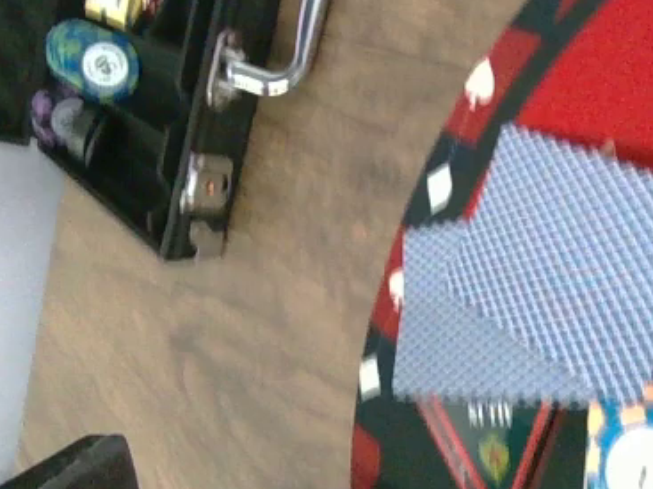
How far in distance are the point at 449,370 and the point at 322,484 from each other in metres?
0.104

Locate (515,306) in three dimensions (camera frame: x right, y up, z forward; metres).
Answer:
(0.062, -0.020, 0.222)

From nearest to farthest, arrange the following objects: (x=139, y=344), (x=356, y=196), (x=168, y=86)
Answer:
(x=356, y=196)
(x=168, y=86)
(x=139, y=344)

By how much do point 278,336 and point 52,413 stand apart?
305 mm

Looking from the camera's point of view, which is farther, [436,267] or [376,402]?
[376,402]

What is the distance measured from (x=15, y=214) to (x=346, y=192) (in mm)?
403

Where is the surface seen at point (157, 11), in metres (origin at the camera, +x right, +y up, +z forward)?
(-0.095, 0.133, 0.403)

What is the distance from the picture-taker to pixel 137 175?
16.74 inches

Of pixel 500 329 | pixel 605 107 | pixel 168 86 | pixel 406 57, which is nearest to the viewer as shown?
pixel 605 107

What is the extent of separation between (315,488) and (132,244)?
0.219 metres

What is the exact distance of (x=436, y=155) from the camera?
0.851ft

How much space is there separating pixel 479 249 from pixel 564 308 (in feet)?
0.138

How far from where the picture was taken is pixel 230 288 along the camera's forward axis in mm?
373

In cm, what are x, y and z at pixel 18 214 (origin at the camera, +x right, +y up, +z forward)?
(-25.4, 2.6, 60.9)

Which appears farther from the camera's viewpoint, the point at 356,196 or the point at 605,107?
the point at 356,196

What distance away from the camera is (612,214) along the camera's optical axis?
0.640ft

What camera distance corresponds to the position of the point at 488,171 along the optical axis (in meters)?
0.239

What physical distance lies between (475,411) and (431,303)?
0.042 metres

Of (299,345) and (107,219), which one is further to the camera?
(107,219)

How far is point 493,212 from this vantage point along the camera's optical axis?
0.235 metres

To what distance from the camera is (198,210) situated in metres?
0.358

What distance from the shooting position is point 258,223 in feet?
1.161

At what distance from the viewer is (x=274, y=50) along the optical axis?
0.346 m
